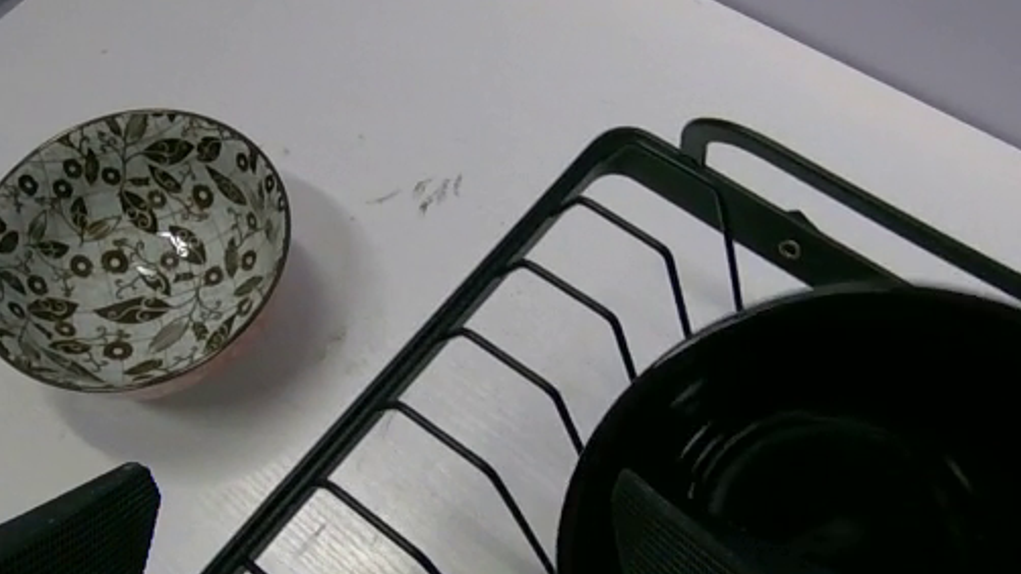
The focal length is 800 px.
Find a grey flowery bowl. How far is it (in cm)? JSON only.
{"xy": [127, 251], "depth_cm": 33.1}
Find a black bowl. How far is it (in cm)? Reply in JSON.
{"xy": [869, 430], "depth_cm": 17.2}
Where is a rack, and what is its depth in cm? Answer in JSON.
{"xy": [755, 233], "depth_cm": 20.0}
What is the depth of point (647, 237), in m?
0.335
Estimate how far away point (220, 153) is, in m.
0.307
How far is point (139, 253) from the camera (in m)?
0.332
